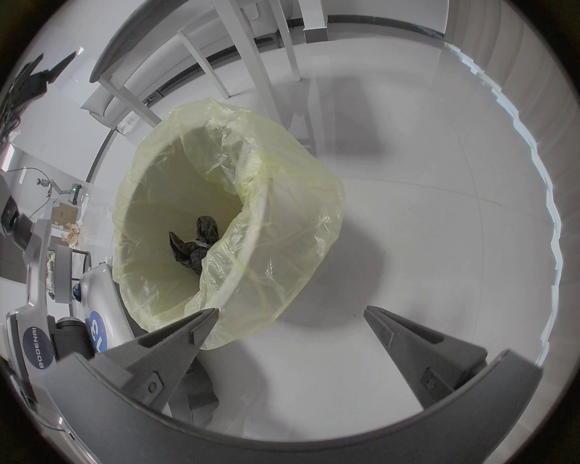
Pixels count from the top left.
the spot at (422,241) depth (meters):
0.258
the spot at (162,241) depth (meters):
0.192
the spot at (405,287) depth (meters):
0.252
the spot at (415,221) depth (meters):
0.269
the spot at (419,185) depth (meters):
0.279
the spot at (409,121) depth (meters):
0.314
